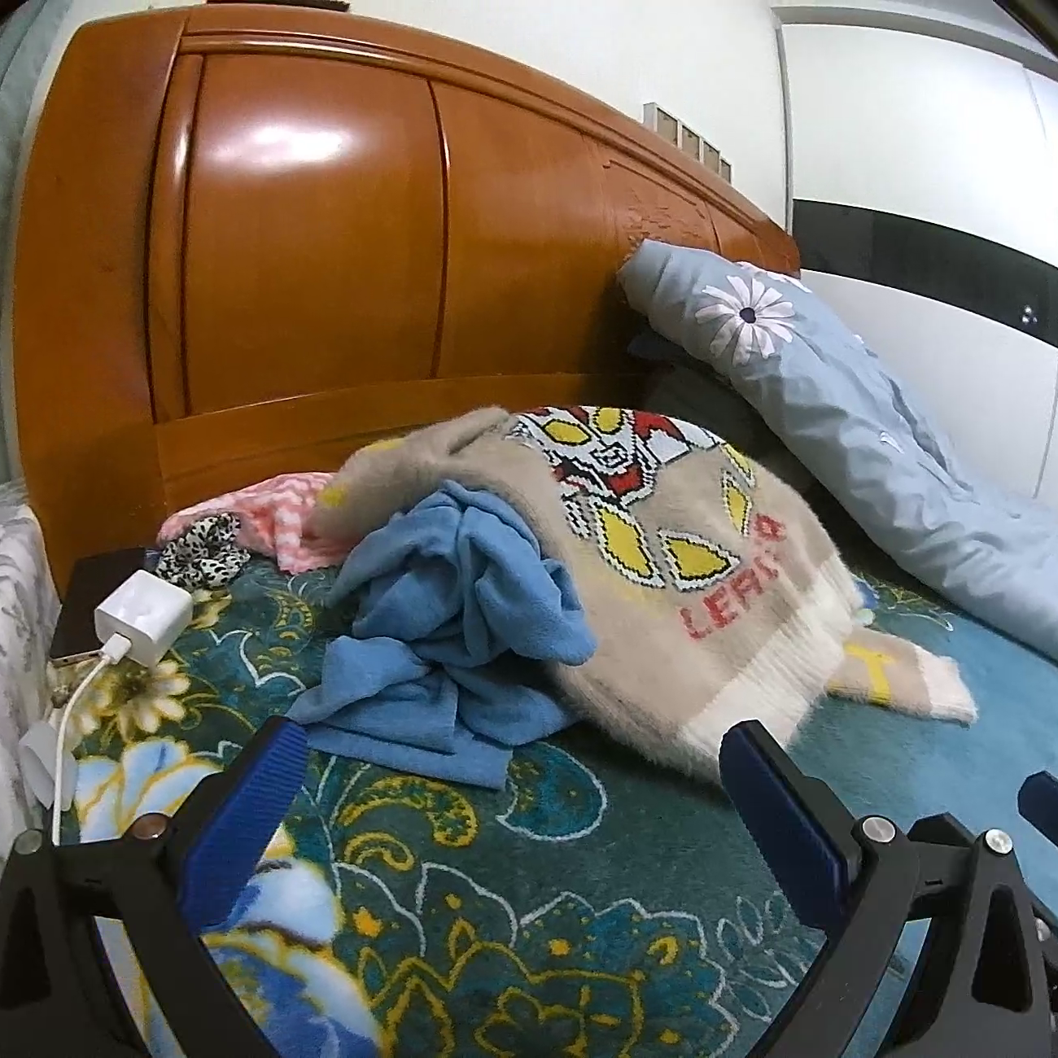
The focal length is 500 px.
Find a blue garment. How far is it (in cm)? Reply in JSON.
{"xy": [435, 681], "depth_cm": 24.8}
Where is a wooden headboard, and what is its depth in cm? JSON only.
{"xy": [299, 237], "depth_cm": 34.4}
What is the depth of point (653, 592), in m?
0.304
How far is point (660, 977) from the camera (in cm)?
13.2
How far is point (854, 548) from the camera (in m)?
0.494
